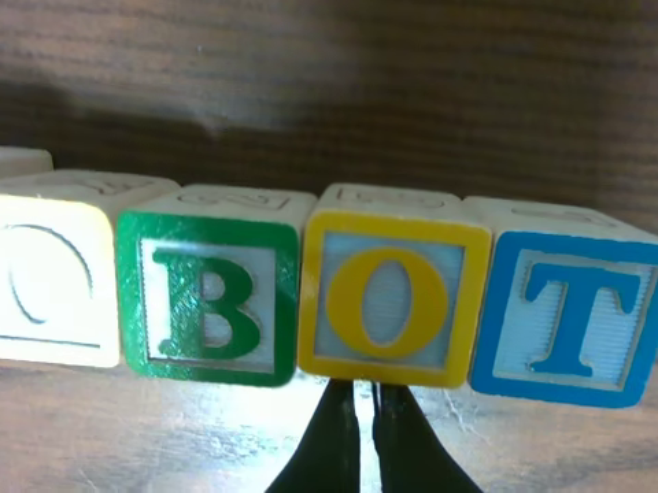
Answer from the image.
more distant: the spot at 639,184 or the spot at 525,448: the spot at 525,448
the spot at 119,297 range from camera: 3.0 in
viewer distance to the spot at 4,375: 4.8 in
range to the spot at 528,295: 2.7 in
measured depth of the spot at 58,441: 5.0 in
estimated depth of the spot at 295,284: 2.9 in
